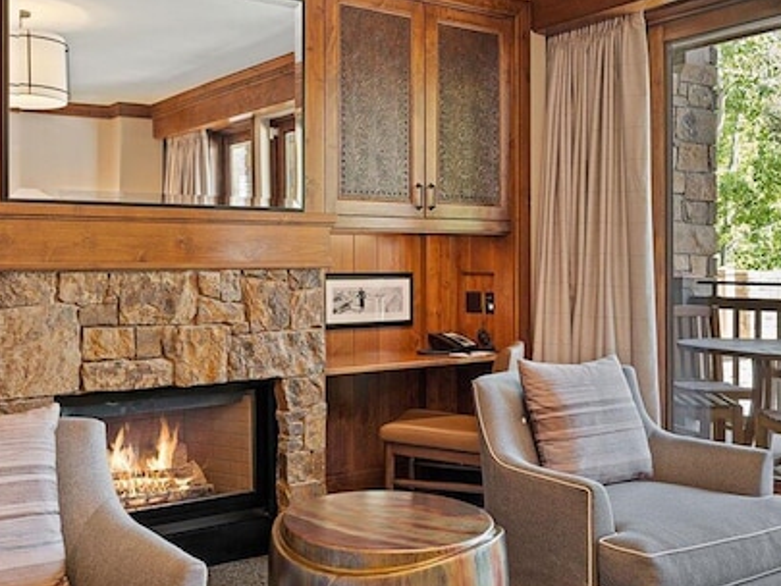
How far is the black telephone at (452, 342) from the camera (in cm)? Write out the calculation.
Edges: (427, 342), (476, 344)
True size parallel to the image plane ~ 24.9 cm
Size in pixels = sqrt((476 - 427)**2 + (344 - 342)**2) = 49 px
Focal length ~ 880 px
Depth = focal length * true size / size in pixels = 880 * 24.9 / 49 = 447.2 cm
